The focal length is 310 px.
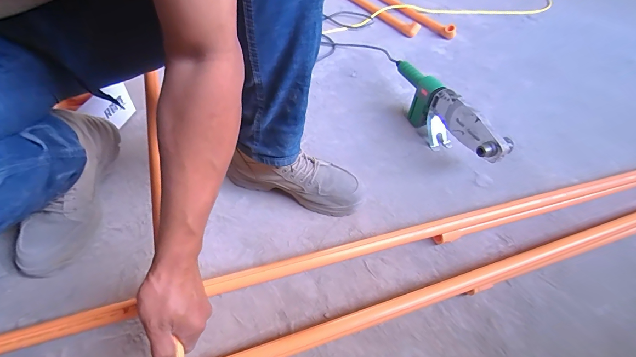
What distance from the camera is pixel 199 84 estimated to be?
0.318 meters

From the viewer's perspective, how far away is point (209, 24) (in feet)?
0.901

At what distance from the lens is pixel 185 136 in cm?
33.3

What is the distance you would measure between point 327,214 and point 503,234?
35.5 cm

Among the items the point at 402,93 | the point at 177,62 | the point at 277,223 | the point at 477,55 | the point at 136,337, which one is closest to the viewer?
the point at 177,62

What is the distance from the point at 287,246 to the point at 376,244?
0.161 metres

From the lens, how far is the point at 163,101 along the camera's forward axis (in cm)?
33.8

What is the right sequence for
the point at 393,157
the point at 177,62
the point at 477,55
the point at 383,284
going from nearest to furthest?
the point at 177,62 → the point at 383,284 → the point at 393,157 → the point at 477,55

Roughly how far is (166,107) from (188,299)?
222mm

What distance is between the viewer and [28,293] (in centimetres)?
47.9

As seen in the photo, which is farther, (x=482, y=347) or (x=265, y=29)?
(x=482, y=347)

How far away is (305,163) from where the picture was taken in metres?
0.584

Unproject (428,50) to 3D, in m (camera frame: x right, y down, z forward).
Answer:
(0.408, -0.475, 1.144)

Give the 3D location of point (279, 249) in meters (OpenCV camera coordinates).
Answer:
(-0.070, 0.128, 0.557)

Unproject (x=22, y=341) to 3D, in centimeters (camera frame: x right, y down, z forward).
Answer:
(-38.3, 21.2, 40.2)

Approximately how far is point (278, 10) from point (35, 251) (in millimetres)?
510

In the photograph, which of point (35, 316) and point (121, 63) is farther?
point (35, 316)

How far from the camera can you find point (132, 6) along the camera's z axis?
0.373 metres

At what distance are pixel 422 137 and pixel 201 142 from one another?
0.600 m

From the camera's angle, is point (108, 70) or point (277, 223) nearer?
point (108, 70)

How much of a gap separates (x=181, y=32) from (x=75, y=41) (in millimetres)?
184

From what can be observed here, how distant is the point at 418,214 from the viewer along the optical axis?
62.9cm

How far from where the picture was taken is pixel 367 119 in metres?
0.831
